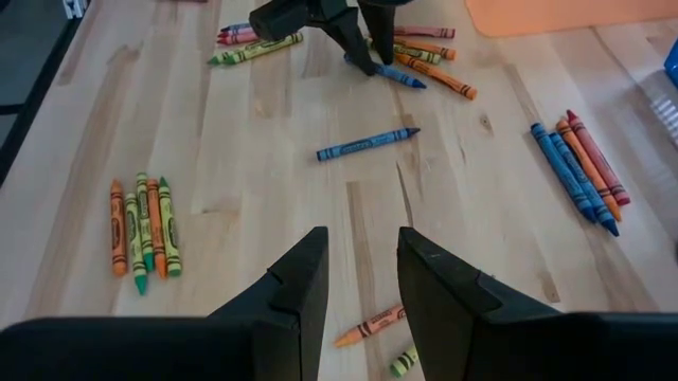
To swap the red crayon at 601,164 and the orange wax crayon at 392,315, which way should someone at the camera slide the orange wax crayon at 392,315, right or left?
A: right
B: left
A
If the screen darkens row by row starting at the bottom, which of the orange wax crayon at 392,315 or the blue crayon at 585,206 goes dark first?
A: the blue crayon
B: the orange wax crayon
B
A curtain is lowered over the photo from its top edge. Which of the orange wax crayon at 392,315 or the blue crayon at 585,206 gets covered first?
A: the blue crayon
B: the orange wax crayon
A
After trading the spots of the orange wax crayon at 392,315 and the red crayon at 601,164, which way would the orange wax crayon at 392,315 have moved in the picture, right or left?
A: left
B: right
B
Which direction in the picture, right or left, would the blue crayon at 585,206 travel if it were pushed directly away from the gripper?
A: left
B: right
B
If you stood in front of the camera facing into its lens, which hand would be on the side of the blue crayon at 585,206: right or left?
A: left
B: right
A
